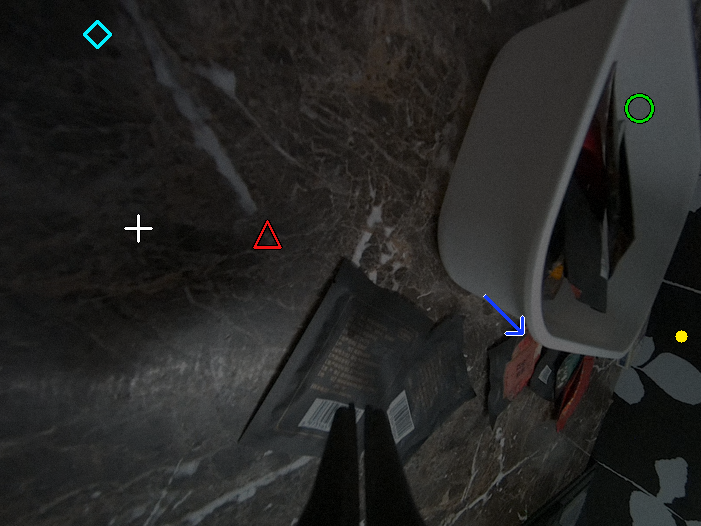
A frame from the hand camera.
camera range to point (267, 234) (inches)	4.6
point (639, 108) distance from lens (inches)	7.9
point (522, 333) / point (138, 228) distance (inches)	11.0
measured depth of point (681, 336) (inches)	21.3
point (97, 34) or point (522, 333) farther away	point (522, 333)
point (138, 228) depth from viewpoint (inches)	3.8
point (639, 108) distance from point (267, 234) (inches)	10.8
